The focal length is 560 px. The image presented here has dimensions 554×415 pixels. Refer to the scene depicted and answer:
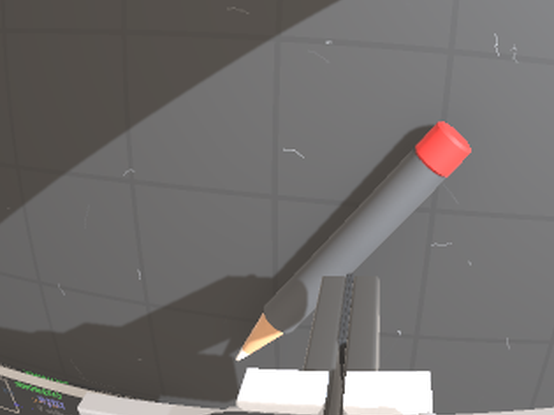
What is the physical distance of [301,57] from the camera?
161mm

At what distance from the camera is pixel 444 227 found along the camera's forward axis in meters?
0.175

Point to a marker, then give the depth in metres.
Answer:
(361, 231), 0.167 metres

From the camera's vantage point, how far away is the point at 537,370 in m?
0.192

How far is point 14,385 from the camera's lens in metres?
0.245

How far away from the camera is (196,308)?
8.24 inches

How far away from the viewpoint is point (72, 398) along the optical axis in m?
0.237

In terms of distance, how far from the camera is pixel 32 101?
188mm
